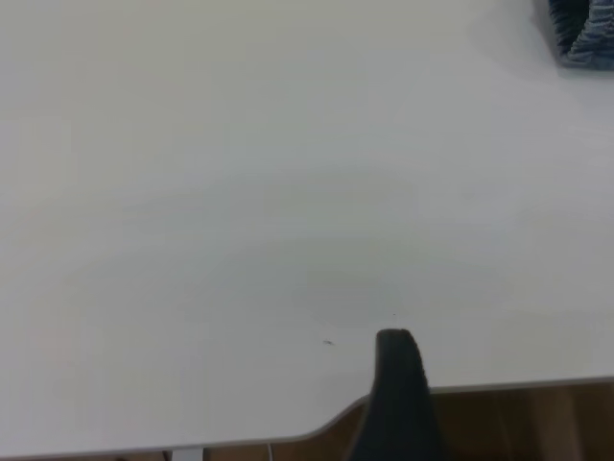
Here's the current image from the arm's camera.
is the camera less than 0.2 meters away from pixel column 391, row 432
yep

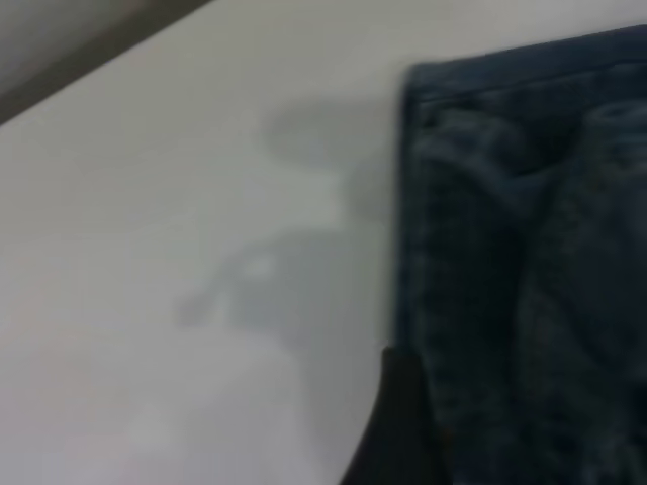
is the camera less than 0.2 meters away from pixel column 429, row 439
yep

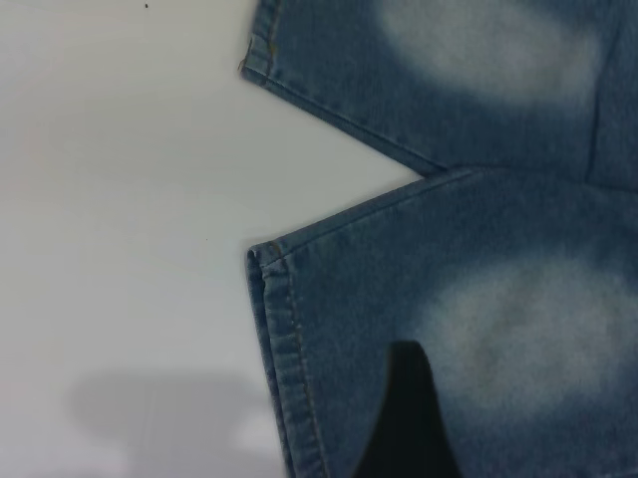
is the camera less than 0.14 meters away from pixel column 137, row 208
nope

